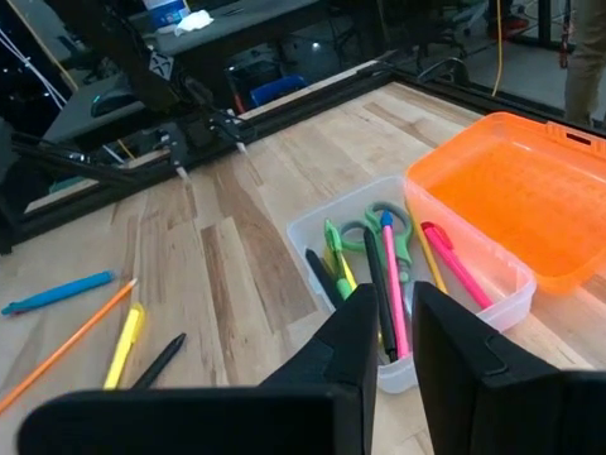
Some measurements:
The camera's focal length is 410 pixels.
### What is the two-direction offset between the gripper axis and the orange pencil at [0, 406]? Reply in plain English.
Needs 326 mm left and 221 mm down to point at the orange pencil at [0, 406].

### What lateral correction lines the TCP up with the yellow pen at [135, 316]? Reply in plain English.
It comes to 226 mm left.

### How far ahead along the tool axis is the orange pencil at [0, 406] from the TCP? Reply in plain English.
187 mm ahead.

### Aligning with the black pen at [158, 367]. Lateral correction? Vertical correction? Reply in plain English.
The move is 175 mm left and 175 mm down.

